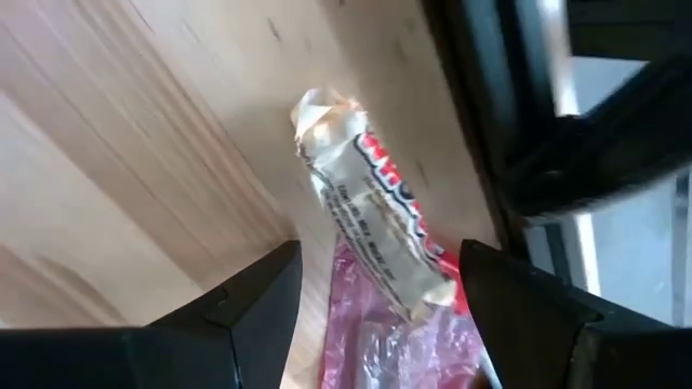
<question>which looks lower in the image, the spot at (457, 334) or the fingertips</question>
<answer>The spot at (457, 334).</answer>
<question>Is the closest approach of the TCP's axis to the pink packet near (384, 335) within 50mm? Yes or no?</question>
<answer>Yes.</answer>
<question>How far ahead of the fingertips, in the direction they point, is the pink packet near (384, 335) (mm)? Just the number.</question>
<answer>6</answer>
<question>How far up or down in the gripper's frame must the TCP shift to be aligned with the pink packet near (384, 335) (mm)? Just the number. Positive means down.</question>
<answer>38</answer>
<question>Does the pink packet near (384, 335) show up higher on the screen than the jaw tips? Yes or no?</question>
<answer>No.</answer>
